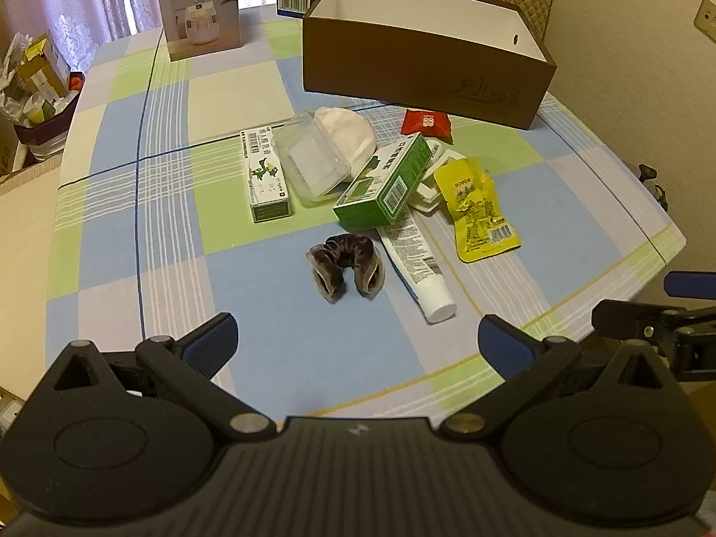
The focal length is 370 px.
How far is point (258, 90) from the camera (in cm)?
49.7
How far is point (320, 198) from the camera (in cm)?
38.5
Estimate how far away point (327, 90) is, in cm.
49.7
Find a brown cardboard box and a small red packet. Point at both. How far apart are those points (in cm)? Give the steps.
Brown cardboard box: at (399, 42), depth ≈ 42.0 cm
Small red packet: at (430, 123), depth ≈ 44.9 cm
Difference in the image plane ≈ 10.7 cm
Depth difference = 44.9 - 42.0 = 2.9 cm
Total distance = √(difference in the image plane² + depth difference²) = √(10.7² + 2.9²) = 11.1 cm
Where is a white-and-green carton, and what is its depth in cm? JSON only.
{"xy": [377, 194], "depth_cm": 31.4}
